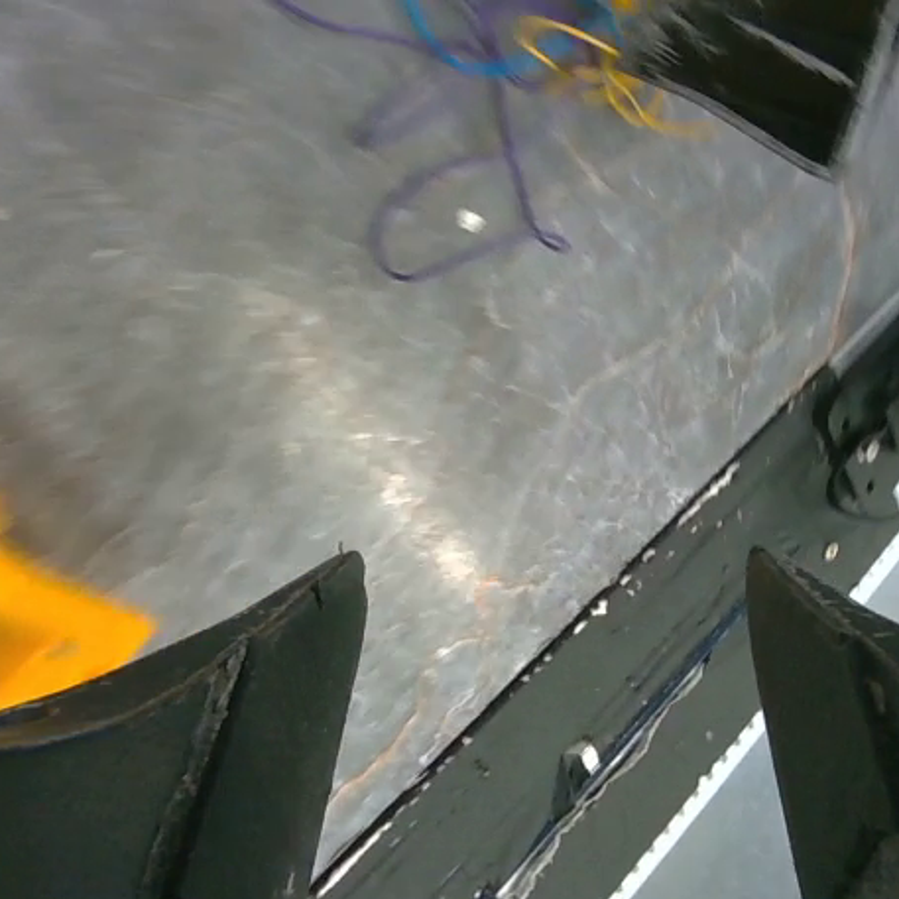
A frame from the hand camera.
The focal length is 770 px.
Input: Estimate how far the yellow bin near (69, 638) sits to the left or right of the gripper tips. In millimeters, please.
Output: 108 millimetres left or so.
